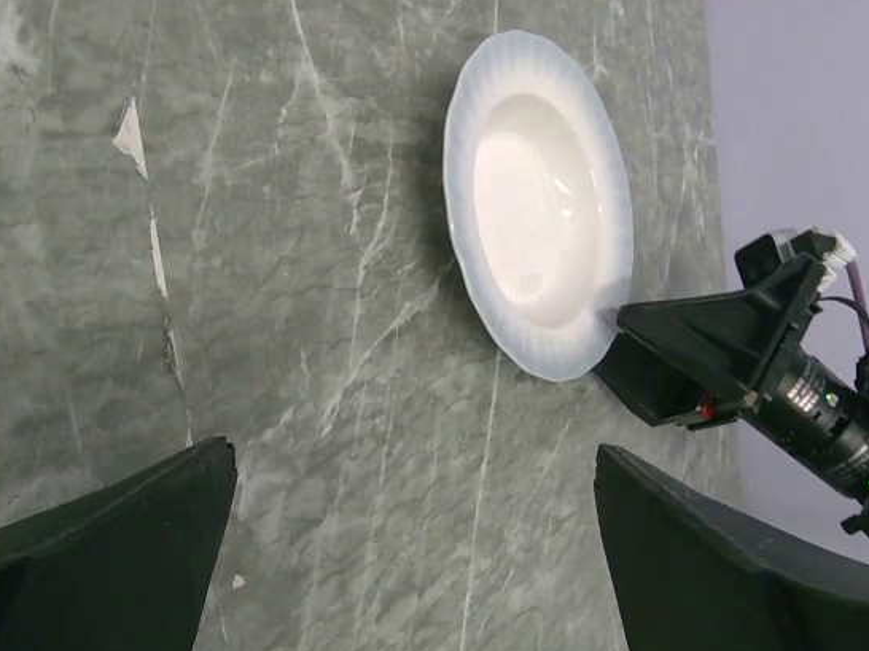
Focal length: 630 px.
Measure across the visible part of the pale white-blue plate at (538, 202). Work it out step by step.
True span ≈ 17.9 cm
Opposite edges: (515, 32), (561, 381)
Span in the image = √((561 − 515)² + (381 − 32)²) = 352 px
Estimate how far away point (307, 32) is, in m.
0.261
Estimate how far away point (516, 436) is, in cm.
36.8
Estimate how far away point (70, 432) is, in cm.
19.3
